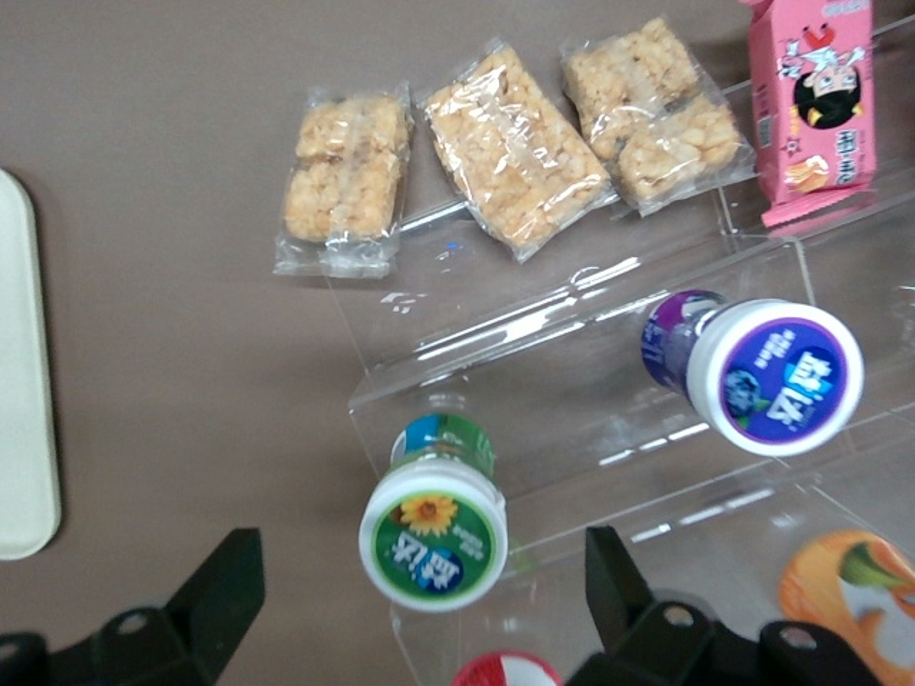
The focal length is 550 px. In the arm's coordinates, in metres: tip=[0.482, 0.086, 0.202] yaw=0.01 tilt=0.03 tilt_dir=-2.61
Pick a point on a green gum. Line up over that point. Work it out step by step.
Green gum: pixel (433, 532)
Where the gripper would land: (441, 471)
Offset right in the picture ≈ -0.003 m
Offset up in the picture ≈ -0.021 m
Picture right, in the arm's axes = (cos(yaw), sin(yaw)) = (cos(0.01), sin(0.01)) = (1.000, 0.010)
Picture up, in the arm's axes = (-sin(yaw), cos(yaw)) = (-0.010, 1.000)
Move = offset right · picture right + offset up · picture up = -0.003 · (1.000, 0.010) + (-0.021) · (-0.010, 1.000) = (-0.003, -0.021) m
Goal = tip + move = (0.482, 0.086) + (-0.003, -0.021) = (0.479, 0.065) m
Distance to move = √((-0.003)² + (-0.021)²) = 0.021 m
Lined up already (within 0.02 m)? 0.021 ≥ 0.02, so no
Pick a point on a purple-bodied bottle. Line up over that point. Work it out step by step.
Purple-bodied bottle: pixel (758, 370)
Where the gripper would land: (441, 471)
Offset right in the picture ≈ 0.110 m
Offset up in the picture ≈ 0.036 m
Picture right, in the arm's axes = (cos(yaw), sin(yaw)) = (cos(0.01), sin(0.01)) = (1.000, 0.010)
Picture up, in the arm's axes = (-sin(yaw), cos(yaw)) = (-0.010, 1.000)
Move = offset right · picture right + offset up · picture up = 0.110 · (1.000, 0.010) + 0.036 · (-0.010, 1.000) = (0.110, 0.037) m
Goal = tip + move = (0.482, 0.086) + (0.110, 0.037) = (0.592, 0.123) m
Distance to move = √(0.110² + 0.037²) = 0.116 m
Lined up already (within 0.02 m)? 0.116 ≥ 0.02, so no
